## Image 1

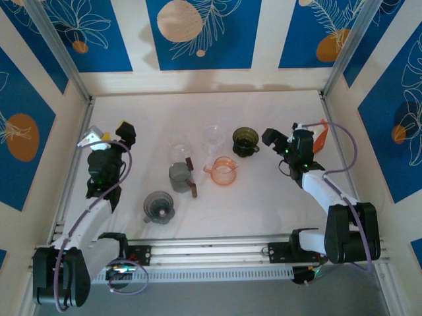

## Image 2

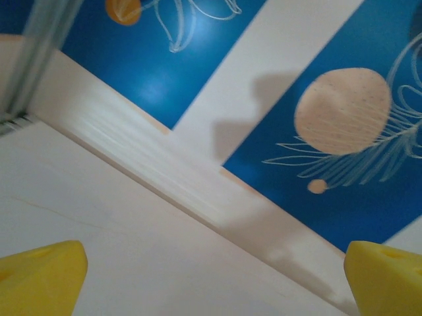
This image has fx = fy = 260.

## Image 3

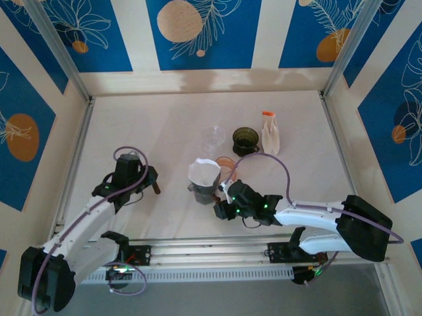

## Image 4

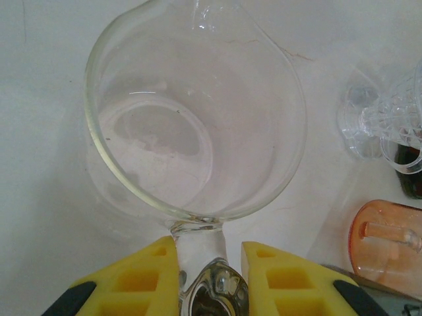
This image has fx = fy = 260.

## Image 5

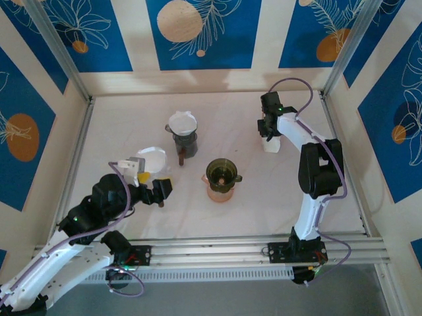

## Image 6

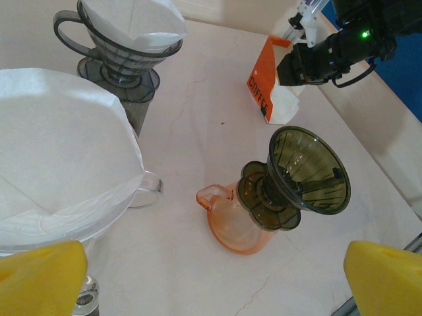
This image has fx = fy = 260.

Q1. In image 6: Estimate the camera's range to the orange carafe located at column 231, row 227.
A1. About 34.5 centimetres from the camera.

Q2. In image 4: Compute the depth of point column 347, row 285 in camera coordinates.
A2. Maybe 6.1 centimetres.

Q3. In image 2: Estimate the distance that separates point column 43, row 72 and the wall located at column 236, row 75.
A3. Approximately 35.6 centimetres.

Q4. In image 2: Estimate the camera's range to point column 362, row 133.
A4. The depth is 49.8 centimetres.

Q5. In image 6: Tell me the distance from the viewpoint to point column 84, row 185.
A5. 14.5 centimetres from the camera.

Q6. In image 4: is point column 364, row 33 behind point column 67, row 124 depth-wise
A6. Yes

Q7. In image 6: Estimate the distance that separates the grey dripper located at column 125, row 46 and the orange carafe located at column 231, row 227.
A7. About 24.7 centimetres, straight-line.

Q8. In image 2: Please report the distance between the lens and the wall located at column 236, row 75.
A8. Roughly 46.9 centimetres from the viewpoint.

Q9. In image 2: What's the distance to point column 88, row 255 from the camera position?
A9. 34.5 centimetres.

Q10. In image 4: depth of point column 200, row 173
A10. The camera is 20.3 centimetres from point column 200, row 173.

